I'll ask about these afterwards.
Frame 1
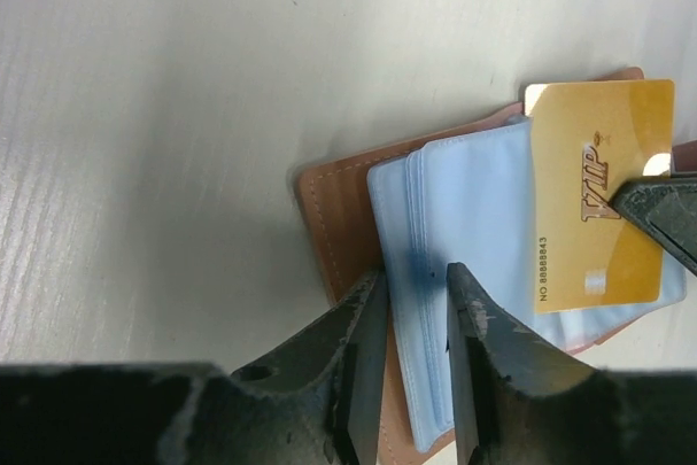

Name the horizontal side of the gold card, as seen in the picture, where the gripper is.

left

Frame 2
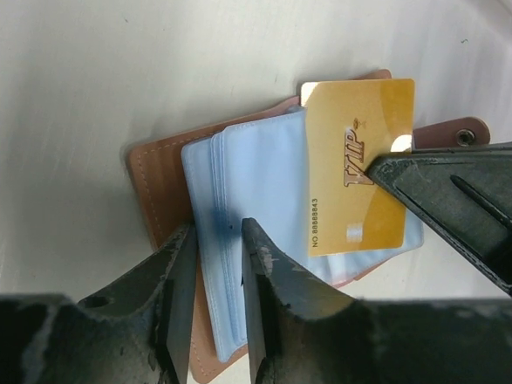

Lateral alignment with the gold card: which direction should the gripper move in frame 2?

right

